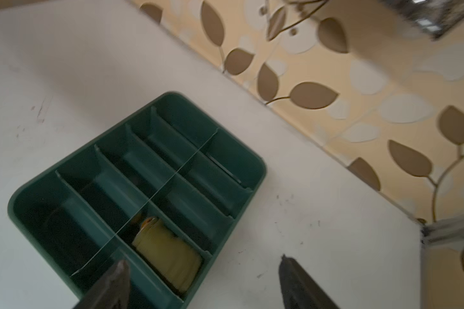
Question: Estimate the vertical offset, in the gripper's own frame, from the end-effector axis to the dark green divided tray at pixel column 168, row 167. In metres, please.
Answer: 0.098 m down

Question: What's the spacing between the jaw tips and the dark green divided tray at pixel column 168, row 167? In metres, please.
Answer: 0.270 m

